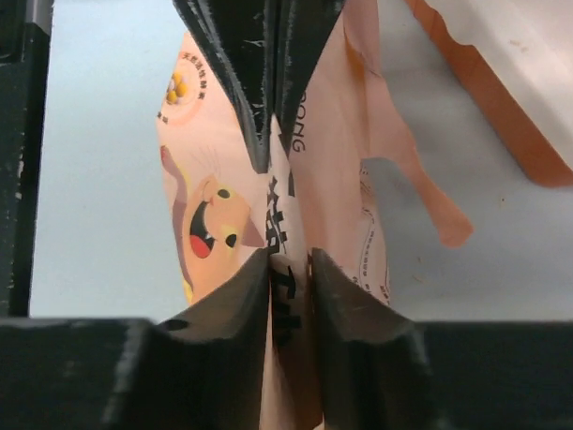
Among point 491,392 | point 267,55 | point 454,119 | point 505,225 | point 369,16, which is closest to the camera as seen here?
point 491,392

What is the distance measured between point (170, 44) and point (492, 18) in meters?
0.271

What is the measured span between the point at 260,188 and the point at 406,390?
5.57 inches

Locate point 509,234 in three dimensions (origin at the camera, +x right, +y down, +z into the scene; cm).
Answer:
(17.5, 1.5, 28.2)

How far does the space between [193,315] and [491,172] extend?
0.947 feet

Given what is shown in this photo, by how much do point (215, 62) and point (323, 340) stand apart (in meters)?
0.097

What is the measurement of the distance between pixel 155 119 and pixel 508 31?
0.274 m

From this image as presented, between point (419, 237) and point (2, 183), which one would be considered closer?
point (419, 237)

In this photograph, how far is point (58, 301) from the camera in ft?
0.991

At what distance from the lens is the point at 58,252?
0.311 meters

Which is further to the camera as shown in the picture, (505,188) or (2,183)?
(2,183)

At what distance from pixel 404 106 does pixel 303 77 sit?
21.6cm

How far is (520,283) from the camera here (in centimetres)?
27.4

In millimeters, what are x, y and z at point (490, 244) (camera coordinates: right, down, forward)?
(159, 23, 282)

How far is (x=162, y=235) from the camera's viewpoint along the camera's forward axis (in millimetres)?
306

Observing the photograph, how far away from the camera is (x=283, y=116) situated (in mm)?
134

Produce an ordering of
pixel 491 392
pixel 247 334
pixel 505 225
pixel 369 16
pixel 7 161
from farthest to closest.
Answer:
1. pixel 7 161
2. pixel 505 225
3. pixel 369 16
4. pixel 247 334
5. pixel 491 392

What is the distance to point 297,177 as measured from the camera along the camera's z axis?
0.557ft

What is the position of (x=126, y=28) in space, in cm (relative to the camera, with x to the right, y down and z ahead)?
(-15.5, -18.0, 35.3)

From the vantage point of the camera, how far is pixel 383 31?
1.077 feet

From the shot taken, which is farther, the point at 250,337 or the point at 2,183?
the point at 2,183

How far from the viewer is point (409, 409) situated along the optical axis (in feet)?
0.133

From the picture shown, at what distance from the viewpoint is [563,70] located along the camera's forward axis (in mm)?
186
